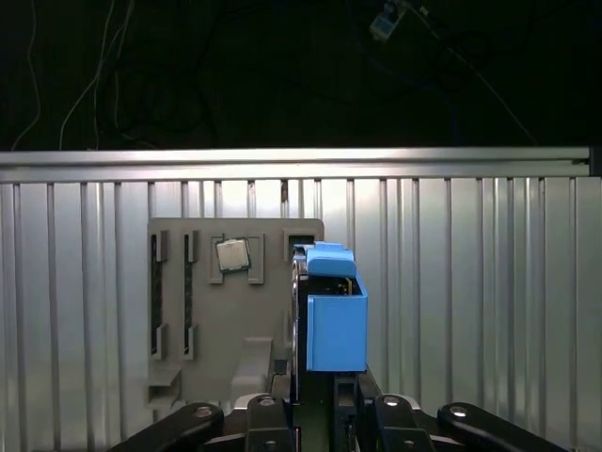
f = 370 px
[INFO] farther item, the grey holder block at x=235, y=312 vs the spot at pixel x=120, y=31: the spot at pixel x=120, y=31
[INFO] lens-to-spot at pixel x=106, y=111 distance: 122.6 cm
[INFO] the disk at x=334, y=315 depth estimate: 12.0 cm
